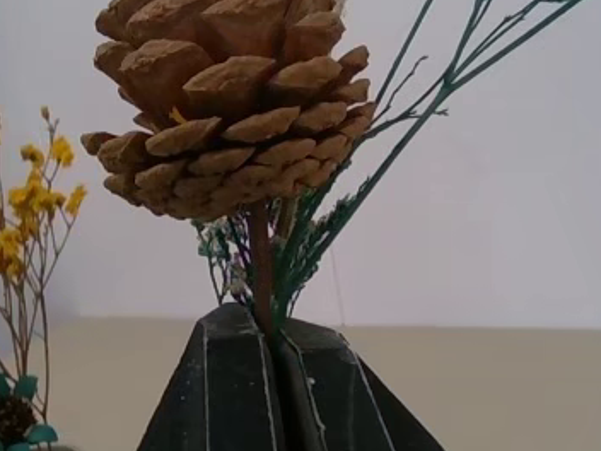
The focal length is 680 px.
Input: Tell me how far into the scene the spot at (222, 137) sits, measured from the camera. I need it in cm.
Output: About 8.3 cm.
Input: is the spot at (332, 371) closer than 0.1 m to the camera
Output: yes
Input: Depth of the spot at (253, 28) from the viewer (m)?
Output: I'd say 0.084 m.
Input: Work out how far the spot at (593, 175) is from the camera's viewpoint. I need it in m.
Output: The spot at (593, 175) sits about 0.583 m away.
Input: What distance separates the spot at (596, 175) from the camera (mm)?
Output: 581 mm.
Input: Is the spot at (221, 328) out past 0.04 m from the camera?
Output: yes
